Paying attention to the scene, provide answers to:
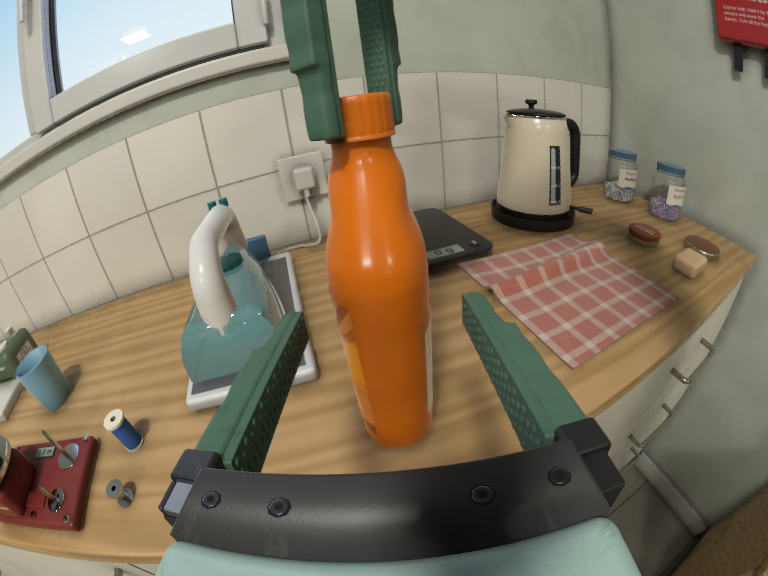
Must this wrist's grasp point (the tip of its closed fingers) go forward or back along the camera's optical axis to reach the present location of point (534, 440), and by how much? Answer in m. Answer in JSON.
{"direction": "back", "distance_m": 0.092}

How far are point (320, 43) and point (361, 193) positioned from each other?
0.256 feet

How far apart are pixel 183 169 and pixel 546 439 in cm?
63.1

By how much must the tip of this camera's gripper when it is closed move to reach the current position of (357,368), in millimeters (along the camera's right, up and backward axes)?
(-16, -36, -34)

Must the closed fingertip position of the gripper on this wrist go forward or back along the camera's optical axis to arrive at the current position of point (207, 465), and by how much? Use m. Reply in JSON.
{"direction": "back", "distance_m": 0.100}

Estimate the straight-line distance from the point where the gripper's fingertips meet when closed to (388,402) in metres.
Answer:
0.077

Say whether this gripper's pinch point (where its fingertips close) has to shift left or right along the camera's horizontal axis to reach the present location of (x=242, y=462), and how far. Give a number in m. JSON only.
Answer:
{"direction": "left", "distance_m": 0.040}

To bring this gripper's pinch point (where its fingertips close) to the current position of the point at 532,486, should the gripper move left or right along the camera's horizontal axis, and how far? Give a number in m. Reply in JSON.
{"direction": "right", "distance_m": 0.027}

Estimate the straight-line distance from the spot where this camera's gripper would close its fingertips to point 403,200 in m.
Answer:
0.062

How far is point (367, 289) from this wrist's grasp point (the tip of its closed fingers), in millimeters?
16

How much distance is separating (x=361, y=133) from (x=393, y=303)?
88 mm

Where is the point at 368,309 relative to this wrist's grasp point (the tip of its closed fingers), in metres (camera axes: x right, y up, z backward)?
(-0.008, 0.004, -0.003)

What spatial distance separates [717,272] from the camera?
1.244 ft

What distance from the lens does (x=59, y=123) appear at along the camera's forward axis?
0.408m

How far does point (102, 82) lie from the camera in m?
0.405

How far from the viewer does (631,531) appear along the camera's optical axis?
0.671m

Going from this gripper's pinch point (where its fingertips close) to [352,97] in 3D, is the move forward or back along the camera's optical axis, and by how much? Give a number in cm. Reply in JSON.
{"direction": "back", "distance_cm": 2.6}

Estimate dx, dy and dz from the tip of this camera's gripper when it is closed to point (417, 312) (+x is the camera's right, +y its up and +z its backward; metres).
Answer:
(0.019, 0.001, -0.014)

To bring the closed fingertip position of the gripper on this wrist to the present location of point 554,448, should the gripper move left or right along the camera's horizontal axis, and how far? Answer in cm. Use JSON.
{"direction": "right", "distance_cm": 3.4}

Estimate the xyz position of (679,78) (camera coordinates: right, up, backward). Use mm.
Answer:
(738, 523, -461)
